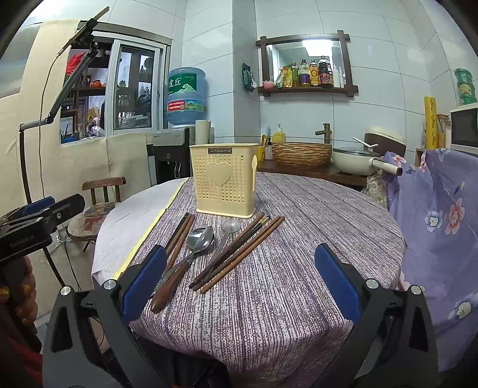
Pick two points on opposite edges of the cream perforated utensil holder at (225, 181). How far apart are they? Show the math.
Physical size: about 13.7 cm
Edges: (194, 180), (255, 180)
Size in the image = 255 - 194 = 61 px
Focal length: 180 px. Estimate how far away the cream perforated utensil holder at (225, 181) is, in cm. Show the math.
Distance from the camera = focal length * physical size / size in the image = 180 * 13.7 / 61 = 40.4 cm
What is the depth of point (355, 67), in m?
0.914
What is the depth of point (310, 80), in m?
1.063
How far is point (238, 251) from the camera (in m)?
0.268
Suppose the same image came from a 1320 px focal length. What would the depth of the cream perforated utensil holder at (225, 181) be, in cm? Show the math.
Distance from the camera = focal length * physical size / size in the image = 1320 * 13.7 / 61 = 296.5 cm
